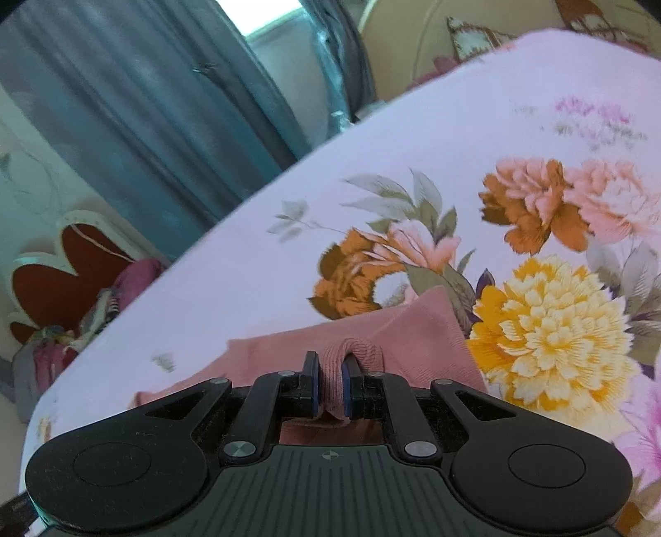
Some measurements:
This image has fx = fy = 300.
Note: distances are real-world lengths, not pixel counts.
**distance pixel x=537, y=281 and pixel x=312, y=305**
approximately 18.1 centimeters

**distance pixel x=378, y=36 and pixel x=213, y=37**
approximately 61.0 centimeters

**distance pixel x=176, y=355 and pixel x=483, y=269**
approximately 32.3 centimeters

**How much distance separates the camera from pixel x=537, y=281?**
approximately 17.5 centimeters

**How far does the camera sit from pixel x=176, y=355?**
approximately 32.0 centimeters

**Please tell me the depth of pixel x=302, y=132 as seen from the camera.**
approximately 107.9 centimeters

